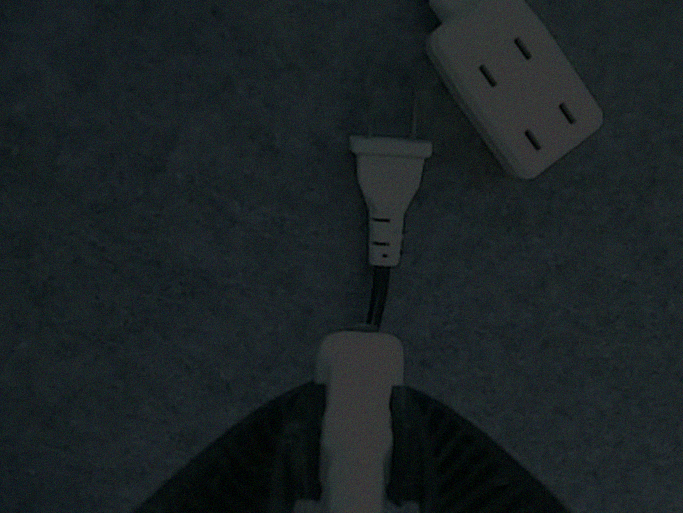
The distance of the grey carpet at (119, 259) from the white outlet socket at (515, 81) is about 128 mm.
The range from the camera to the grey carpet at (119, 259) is 228 mm.
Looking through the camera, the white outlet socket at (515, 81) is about 199 mm away.
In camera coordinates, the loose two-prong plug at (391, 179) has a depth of 214 mm.
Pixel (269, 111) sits 219 mm from the camera.
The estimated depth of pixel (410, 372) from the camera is 238 mm.
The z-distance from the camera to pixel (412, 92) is 219 mm.
